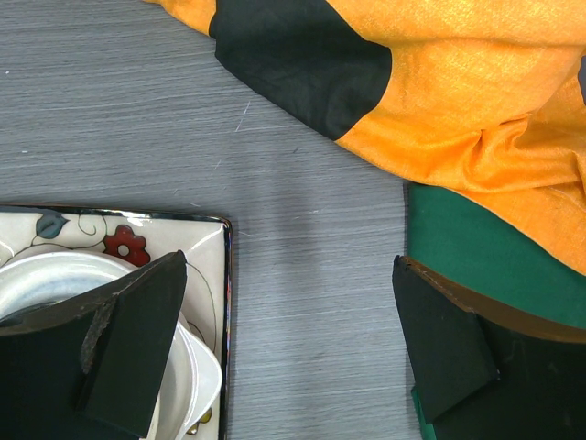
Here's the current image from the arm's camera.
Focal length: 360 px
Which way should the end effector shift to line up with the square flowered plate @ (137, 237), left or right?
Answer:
left
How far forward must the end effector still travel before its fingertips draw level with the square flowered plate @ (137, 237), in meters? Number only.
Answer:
0.083
